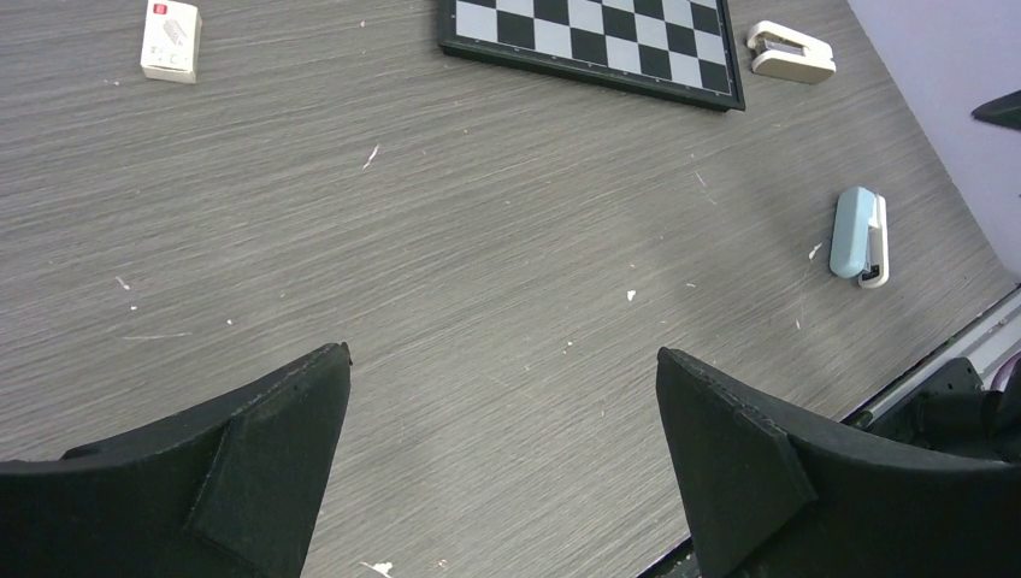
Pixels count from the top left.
Width-wise, the stapler at 792,54 comes in at 2 in.
The picture puts the chessboard at 650,47 at a depth of 20 in.
Physically, the stapler at 792,54 is about 4 in in length.
The camera sees the stapler at 792,54 at a depth of 22 in.
